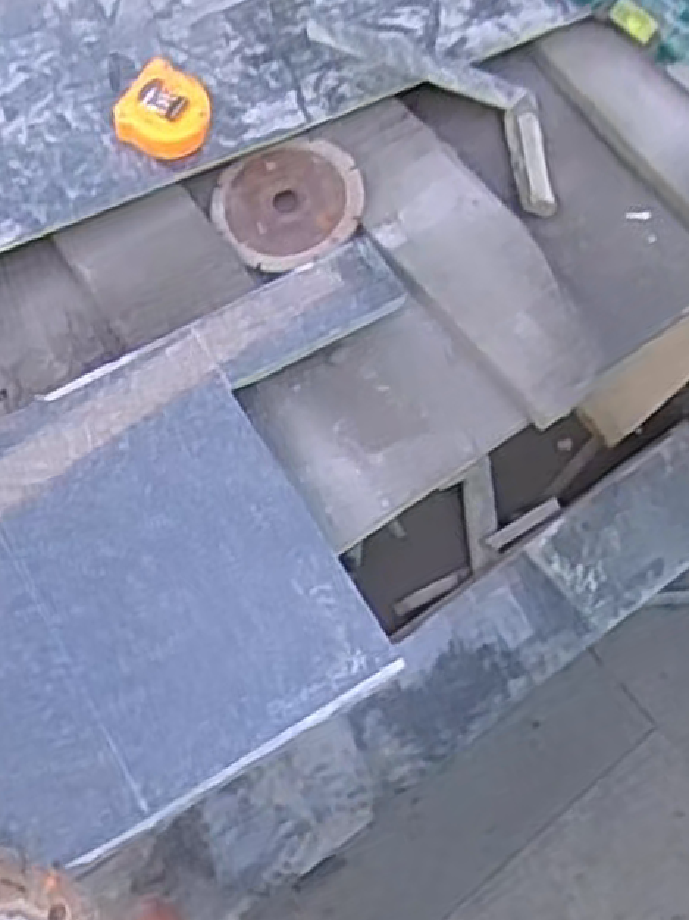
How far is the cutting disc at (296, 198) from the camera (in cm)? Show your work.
Edges: (221, 234), (357, 166)
True size ≈ 10.5 cm
Size in pixels = √((357 − 221)² + (234 − 166)²) = 152 px
Focal length ≈ 1100 px
Depth = focal length × true size / size in pixels = 1100 × 10.5 / 152 = 76.0 cm
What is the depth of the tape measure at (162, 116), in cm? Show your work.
Edges: (122, 93), (204, 144)
True size ≈ 6.5 cm
Size in pixels = √((204 − 122)² + (144 − 93)²) = 97 px
Depth = focal length × true size / size in pixels = 1100 × 6.5 / 97 = 73.7 cm
